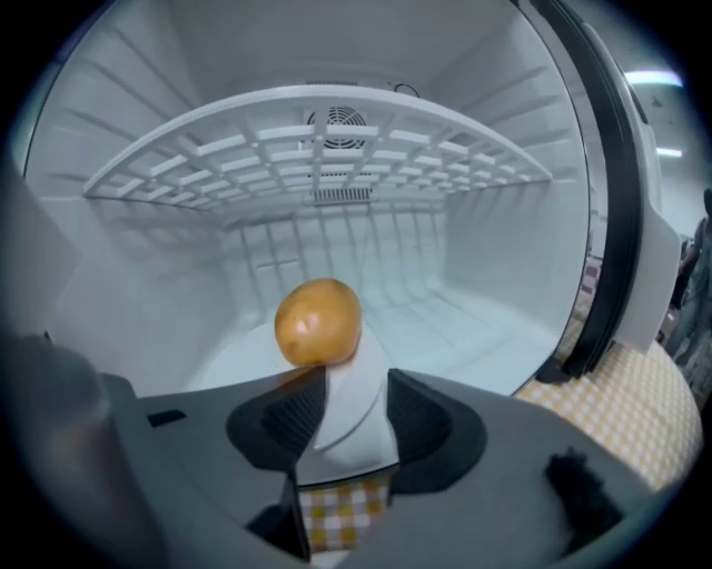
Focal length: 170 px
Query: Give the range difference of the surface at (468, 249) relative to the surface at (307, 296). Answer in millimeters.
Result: 100
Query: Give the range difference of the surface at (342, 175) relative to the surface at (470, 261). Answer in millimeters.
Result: -73
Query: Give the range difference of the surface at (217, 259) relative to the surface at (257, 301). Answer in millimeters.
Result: -36
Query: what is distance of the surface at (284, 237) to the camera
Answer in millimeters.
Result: 198
